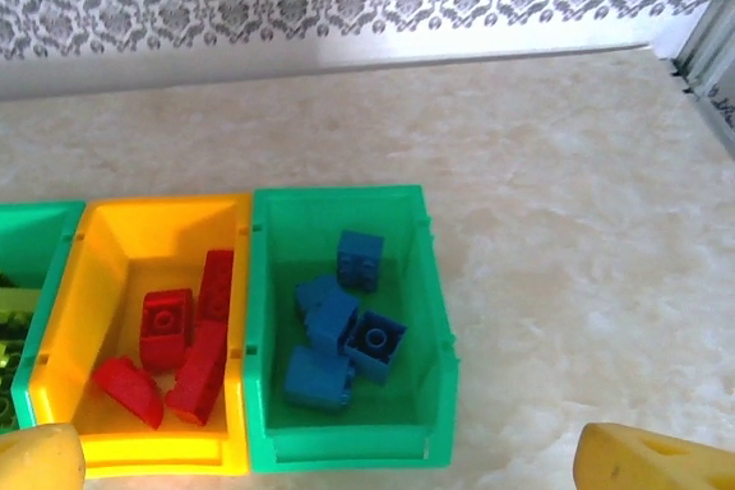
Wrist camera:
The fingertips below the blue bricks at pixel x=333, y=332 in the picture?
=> Yes.
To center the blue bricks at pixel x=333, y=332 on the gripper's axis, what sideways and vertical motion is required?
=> To center the blue bricks at pixel x=333, y=332 on the tool axis, the gripper moves 0.4cm to the right and 10.2cm down.
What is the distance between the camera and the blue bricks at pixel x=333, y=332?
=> It's 31.0cm away.
